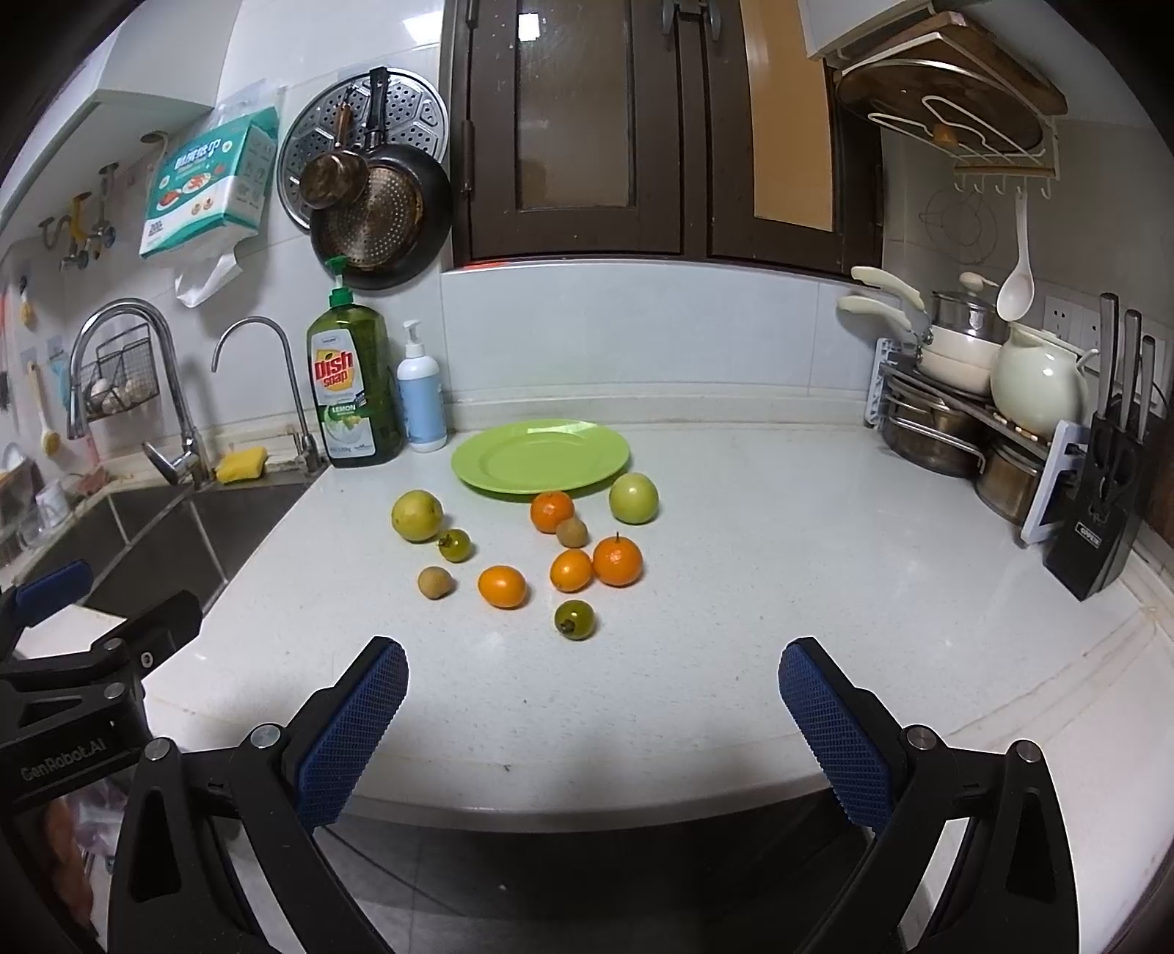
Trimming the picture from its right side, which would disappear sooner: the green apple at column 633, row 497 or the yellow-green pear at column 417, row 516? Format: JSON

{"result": "the green apple"}

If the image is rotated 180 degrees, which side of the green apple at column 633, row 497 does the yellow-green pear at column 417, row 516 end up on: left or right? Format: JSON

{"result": "right"}

